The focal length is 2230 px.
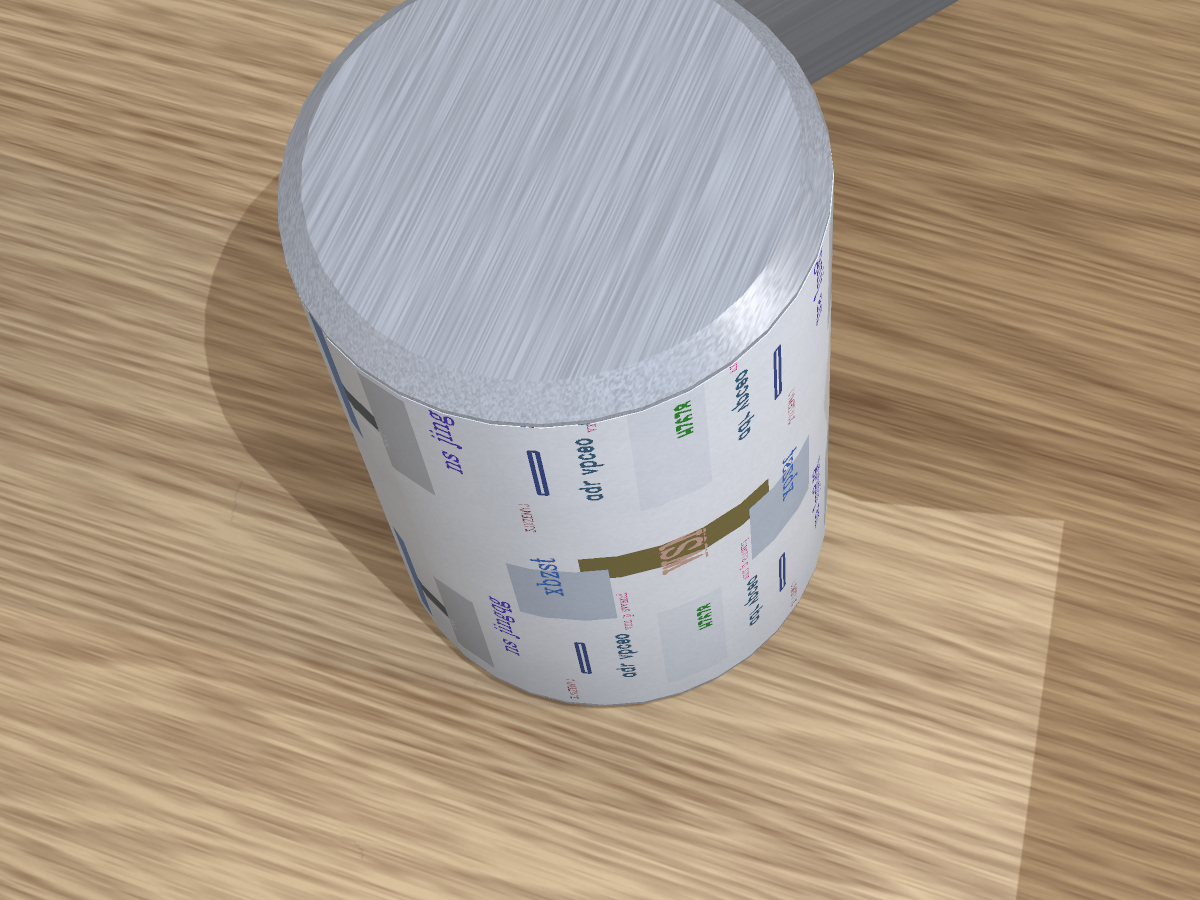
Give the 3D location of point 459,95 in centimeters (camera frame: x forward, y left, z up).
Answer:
(29.8, 1.9, 4.7)

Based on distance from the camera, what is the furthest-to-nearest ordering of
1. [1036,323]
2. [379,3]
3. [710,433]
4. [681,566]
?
[379,3] > [1036,323] > [681,566] > [710,433]

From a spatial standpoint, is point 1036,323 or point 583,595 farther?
point 1036,323

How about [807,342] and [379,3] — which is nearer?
[807,342]

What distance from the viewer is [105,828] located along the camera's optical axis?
1.219 ft

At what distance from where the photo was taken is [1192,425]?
0.388 metres

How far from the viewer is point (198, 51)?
0.443 meters

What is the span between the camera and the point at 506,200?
0.950 ft

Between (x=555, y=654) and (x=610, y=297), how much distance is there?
8.6cm

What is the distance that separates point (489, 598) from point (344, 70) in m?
0.084

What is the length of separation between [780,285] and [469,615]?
9.3 cm

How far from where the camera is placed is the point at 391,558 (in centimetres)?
39.0

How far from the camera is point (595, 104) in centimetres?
29.5

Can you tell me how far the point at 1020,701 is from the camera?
368mm

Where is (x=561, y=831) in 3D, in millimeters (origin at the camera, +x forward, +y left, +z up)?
(365, 6, -62)

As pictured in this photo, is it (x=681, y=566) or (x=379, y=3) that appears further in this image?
(x=379, y=3)

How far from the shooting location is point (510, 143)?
294 mm

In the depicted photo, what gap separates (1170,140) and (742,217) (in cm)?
15.9

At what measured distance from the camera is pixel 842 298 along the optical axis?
15.97 inches

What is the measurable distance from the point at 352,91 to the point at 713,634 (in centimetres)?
10.7

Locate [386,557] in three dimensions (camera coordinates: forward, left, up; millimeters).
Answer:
(390, 37, -19)

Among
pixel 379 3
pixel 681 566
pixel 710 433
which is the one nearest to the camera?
pixel 710 433

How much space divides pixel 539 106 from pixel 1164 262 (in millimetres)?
155
